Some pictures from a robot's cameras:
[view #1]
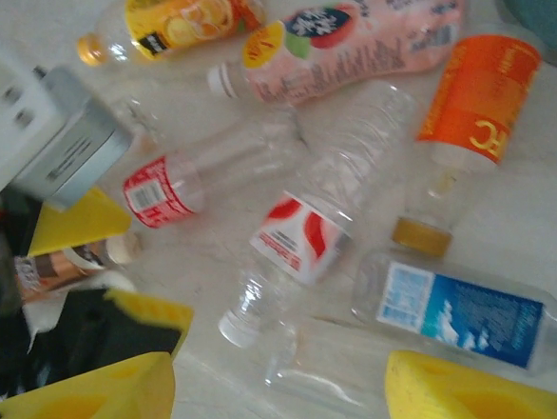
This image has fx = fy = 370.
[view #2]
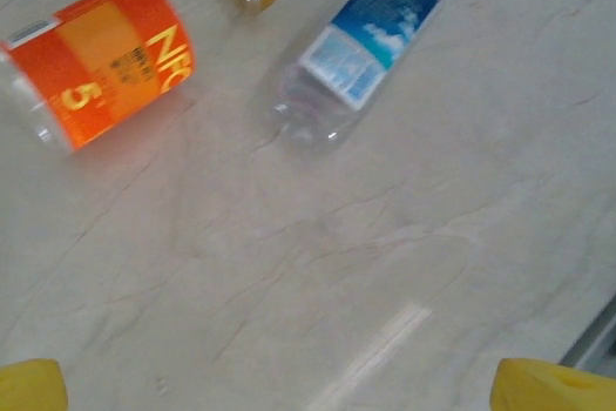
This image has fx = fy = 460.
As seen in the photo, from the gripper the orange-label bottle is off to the left.
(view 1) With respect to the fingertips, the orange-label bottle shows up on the right side of the frame.
